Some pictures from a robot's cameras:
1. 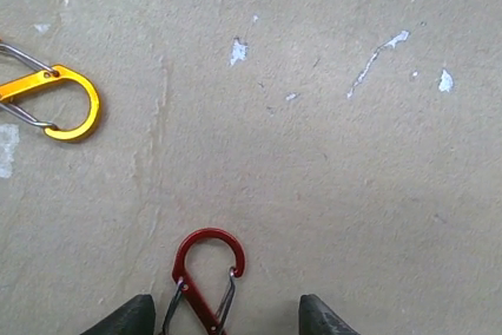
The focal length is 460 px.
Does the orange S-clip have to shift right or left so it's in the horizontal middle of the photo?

Right.

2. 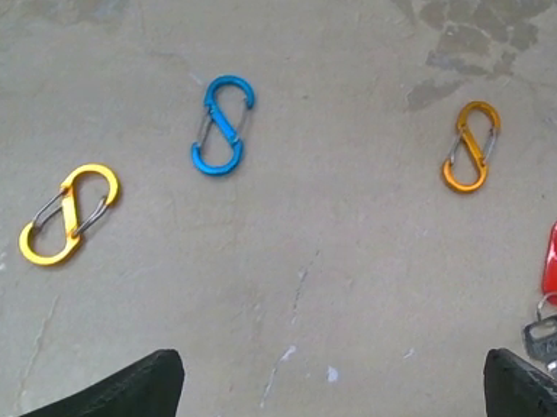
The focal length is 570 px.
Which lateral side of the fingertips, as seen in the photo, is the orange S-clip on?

Right.

